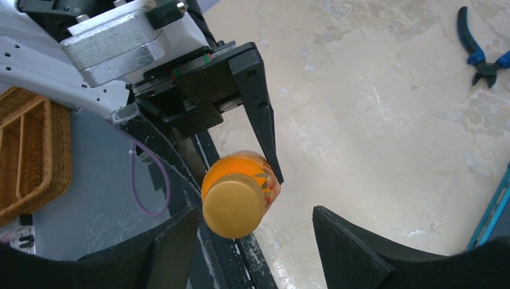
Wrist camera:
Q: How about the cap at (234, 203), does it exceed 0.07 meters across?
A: no
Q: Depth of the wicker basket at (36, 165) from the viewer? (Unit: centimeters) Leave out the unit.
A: 69
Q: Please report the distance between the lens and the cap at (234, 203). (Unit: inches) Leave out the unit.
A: 7
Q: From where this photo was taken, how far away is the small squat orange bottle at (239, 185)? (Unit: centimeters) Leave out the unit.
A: 16
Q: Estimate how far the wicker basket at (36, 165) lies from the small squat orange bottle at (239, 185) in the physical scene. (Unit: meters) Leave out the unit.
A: 0.79
